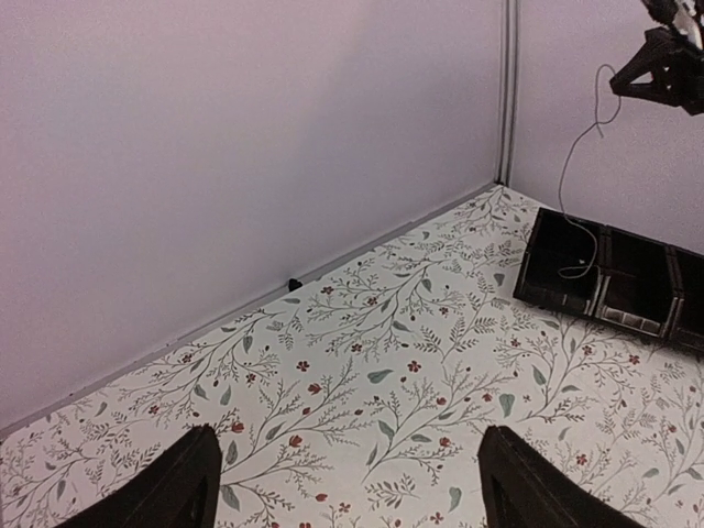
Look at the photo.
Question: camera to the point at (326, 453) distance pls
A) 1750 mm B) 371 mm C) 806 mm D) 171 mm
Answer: B)

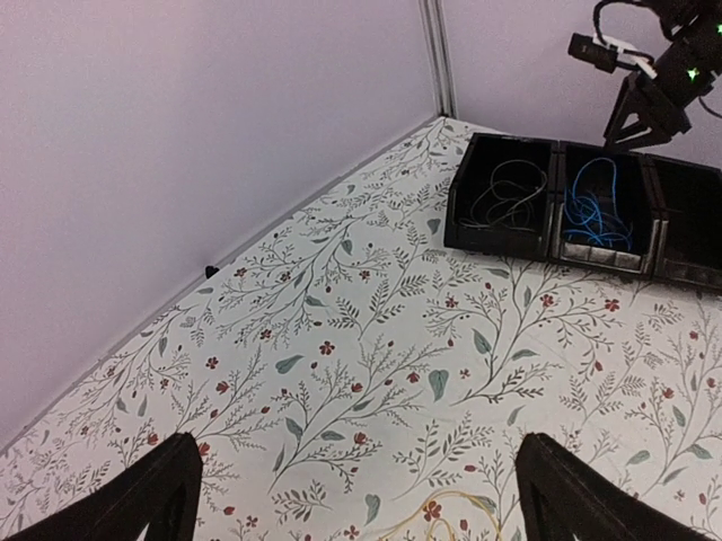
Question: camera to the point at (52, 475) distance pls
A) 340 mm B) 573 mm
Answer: A)

